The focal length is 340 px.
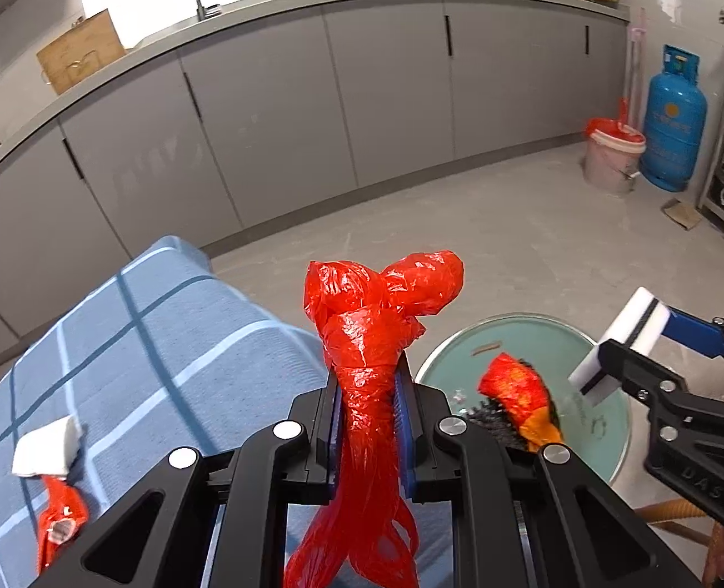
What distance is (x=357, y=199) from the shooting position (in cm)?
120.0

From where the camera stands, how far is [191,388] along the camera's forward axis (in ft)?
0.722

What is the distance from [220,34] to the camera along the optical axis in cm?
66.7

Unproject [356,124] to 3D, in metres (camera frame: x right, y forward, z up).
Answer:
(-0.018, 1.000, 0.540)

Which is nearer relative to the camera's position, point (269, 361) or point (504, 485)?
point (504, 485)

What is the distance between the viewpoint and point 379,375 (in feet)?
0.325

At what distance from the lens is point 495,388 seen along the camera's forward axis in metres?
0.312

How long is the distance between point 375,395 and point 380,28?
1.078m

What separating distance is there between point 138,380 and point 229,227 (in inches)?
37.10

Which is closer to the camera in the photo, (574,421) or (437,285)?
(437,285)

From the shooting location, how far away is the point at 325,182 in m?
1.107

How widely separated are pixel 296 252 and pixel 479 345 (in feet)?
2.790

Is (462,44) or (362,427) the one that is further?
(462,44)

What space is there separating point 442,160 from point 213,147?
2.675 feet

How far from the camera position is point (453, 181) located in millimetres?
1248

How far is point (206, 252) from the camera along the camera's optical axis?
112.4cm

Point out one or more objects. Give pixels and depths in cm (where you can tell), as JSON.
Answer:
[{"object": "blue checked table", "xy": [157, 325], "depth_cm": 27.0}, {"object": "white scrap", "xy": [46, 449]}, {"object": "crumpled red plastic bag", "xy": [373, 325], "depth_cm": 10.7}, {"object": "small red wrapper", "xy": [59, 516]}, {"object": "bowl", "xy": [598, 431], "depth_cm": 27.3}]

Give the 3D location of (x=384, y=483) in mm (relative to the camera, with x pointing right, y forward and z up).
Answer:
(7, 91, -57)
